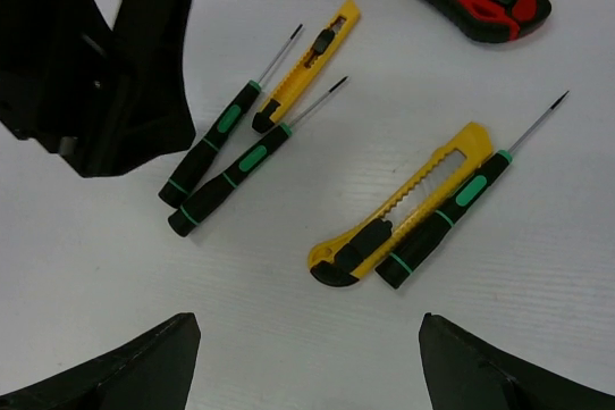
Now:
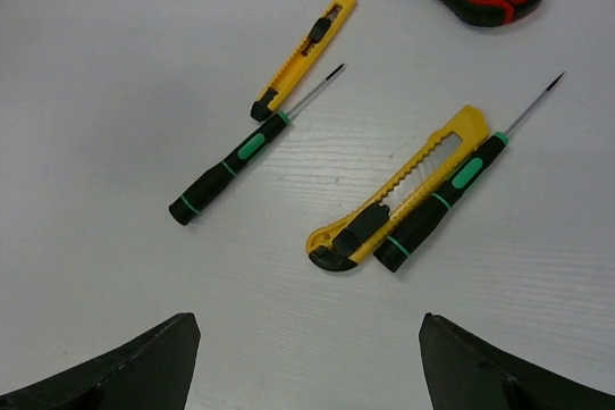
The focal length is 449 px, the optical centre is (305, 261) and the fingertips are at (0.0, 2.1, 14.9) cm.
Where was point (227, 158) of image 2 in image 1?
[228, 170]
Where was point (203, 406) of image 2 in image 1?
out of view
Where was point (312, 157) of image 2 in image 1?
[314, 170]
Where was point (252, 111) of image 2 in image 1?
[254, 123]
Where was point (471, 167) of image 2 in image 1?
[475, 185]
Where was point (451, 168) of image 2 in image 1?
[454, 185]
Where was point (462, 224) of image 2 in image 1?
[465, 241]
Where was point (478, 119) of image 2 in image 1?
[482, 137]
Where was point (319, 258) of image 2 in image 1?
[320, 273]
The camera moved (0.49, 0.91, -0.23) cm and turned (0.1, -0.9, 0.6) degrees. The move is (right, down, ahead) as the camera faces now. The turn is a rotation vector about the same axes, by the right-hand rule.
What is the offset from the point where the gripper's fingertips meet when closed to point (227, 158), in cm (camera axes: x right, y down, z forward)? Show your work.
Same point in image 1: (228, 170)
Lens distortion: small
Corrected for the turn = (228, 170) rotated by (-0.1, 0.9, -0.6) degrees = (234, 172)
Shift in y = 172 - 158 = 14 px
Pixels from centre = 172 - 261 = -89 px
Depth = (focal length * move down - pixels from centre * move ahead) / shift = (449 * 0.91 - (-89) * (-0.23)) / 14 = (408.59 - 20.47) / 14 = 388.12 / 14 = 27.7 cm
Right of the camera = (x - centre x) * depth / focal length = (227 - 305) * 27.7 / 449 = -4.8 cm
Down from the camera = (y - centre y) * depth / focal length = (158 - 261) * 27.7 / 449 = -6.4 cm
Offset = (right, down, depth) - fingertips = (-4.8, -6.4, 27.7) - (0.0, 2.1, 14.9) = (-4.8, -8.5, 12.8) cm
Would the fingertips close on that exact spot? no
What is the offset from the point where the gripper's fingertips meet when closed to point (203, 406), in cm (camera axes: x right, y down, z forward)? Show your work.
Same point in image 1: out of view, so can't triangulate
Depth ~ 28.5 cm
Right of the camera = (x - centre x) * depth / focal length = (203 - 305) * 28.5 / 449 = -6.5 cm
Down from the camera = (y - centre y) * depth / focal length = (406 - 261) * 28.5 / 449 = 9.2 cm
Offset = (right, down, depth) - fingertips = (-6.5, 9.2, 28.5) - (0.0, 2.1, 14.9) = (-6.5, 7.1, 13.6) cm
Would the fingertips close on that exact spot? no
